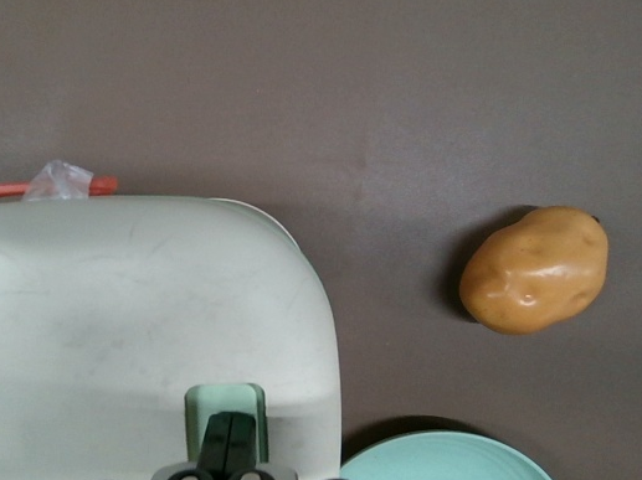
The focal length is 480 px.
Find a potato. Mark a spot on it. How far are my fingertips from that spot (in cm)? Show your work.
Where the fingertips would meet: at (238, 430), depth ≈ 15.5 cm
Potato: at (535, 269), depth ≈ 27.5 cm
Ahead = object depth - fingertip depth = 27.5 - 15.5 = 12.0 cm
Right of the fingertips ≈ 16.4 cm
Down from the fingertips ≈ -5.1 cm
Total distance = √(ahead² + right² + down²) = √(12.0² + 16.4² + (-5.1)²) = 21.0 cm
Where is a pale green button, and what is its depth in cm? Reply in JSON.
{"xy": [227, 407], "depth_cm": 15.4}
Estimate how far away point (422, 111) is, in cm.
31.9
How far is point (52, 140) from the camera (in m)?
0.329
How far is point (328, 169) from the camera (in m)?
0.326
